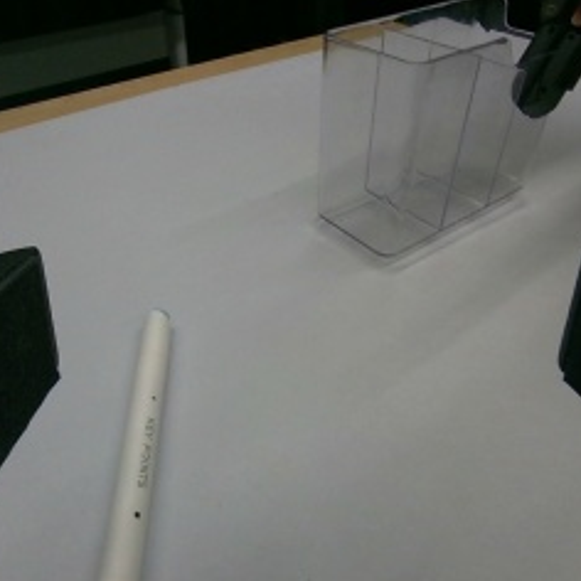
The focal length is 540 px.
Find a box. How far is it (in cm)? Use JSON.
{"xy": [417, 144], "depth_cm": 24.5}
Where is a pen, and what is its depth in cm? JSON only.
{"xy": [144, 449], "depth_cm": 19.7}
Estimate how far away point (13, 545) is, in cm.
18.0
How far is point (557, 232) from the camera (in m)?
0.319
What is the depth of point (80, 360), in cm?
24.4
